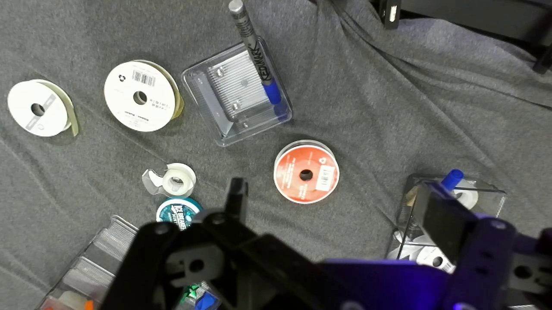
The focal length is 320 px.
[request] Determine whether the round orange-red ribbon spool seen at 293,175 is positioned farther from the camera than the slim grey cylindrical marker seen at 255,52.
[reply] Yes.
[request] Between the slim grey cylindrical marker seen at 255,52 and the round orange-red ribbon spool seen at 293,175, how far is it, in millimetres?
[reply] It's about 220 millimetres.
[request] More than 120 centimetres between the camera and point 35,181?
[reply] No.
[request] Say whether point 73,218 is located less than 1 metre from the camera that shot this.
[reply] Yes.
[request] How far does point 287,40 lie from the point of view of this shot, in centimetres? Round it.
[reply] It's about 44 centimetres away.
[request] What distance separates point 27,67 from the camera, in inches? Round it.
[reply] Maybe 18 inches.
